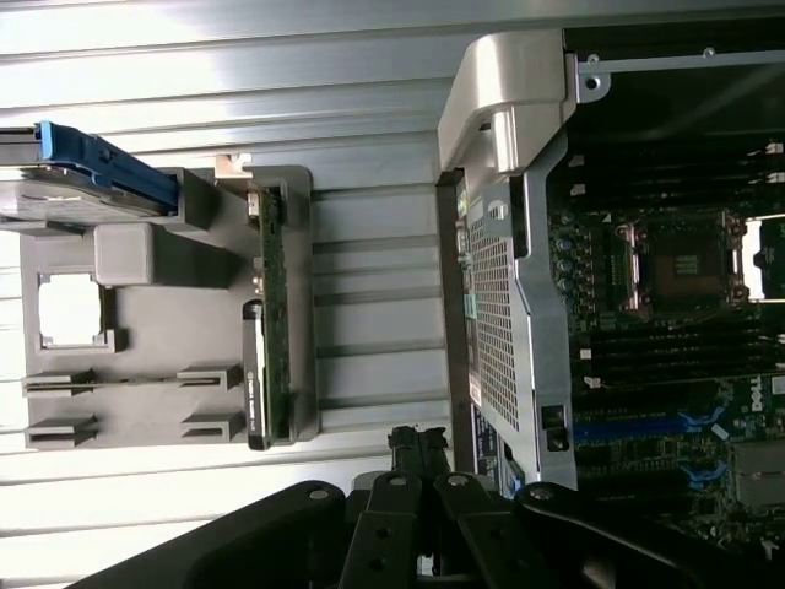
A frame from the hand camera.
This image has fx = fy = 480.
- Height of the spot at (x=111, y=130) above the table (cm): 0
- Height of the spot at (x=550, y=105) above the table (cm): 17
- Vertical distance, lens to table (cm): 37
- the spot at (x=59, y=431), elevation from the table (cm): 3
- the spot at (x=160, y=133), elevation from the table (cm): 0
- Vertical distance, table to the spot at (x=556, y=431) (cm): 17
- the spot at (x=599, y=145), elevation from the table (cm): 3
